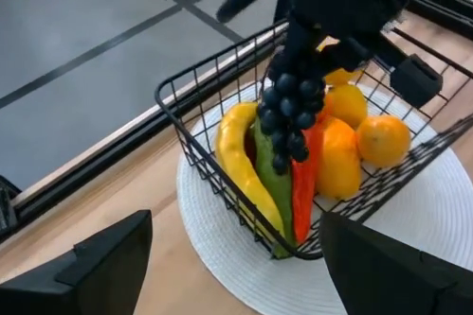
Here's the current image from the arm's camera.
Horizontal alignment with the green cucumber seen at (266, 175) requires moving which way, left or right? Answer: Right
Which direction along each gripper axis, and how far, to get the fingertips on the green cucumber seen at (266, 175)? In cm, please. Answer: Right by 4.7 cm, down by 6.4 cm and forward by 22.5 cm
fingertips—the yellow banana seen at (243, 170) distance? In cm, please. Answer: 22.8 cm
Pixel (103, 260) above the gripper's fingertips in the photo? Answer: No
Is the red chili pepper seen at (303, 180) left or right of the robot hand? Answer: Right
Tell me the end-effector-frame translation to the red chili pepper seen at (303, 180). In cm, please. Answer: Right by 8.5 cm, down by 6.5 cm and forward by 21.2 cm
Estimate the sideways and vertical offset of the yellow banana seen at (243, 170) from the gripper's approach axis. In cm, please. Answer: Right by 2.0 cm and down by 5.7 cm
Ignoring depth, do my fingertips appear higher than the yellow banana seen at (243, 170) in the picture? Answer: No
